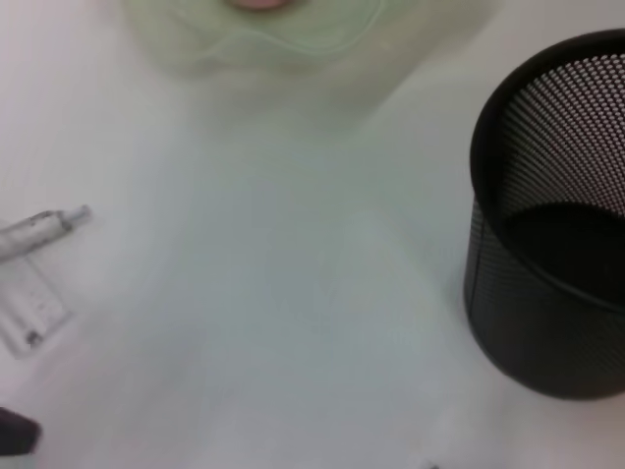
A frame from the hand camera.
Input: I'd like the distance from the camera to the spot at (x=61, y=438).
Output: approx. 25.1 centimeters
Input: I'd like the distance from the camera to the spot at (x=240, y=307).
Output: approx. 26.1 centimeters
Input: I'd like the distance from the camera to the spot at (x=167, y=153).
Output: approx. 30.5 centimeters
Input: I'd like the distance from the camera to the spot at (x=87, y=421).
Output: approx. 25.2 centimeters
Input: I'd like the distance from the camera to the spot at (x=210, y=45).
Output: approx. 33.1 centimeters
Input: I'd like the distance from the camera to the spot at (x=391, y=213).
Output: approx. 26.7 centimeters
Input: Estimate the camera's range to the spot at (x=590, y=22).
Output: approx. 29.0 centimeters
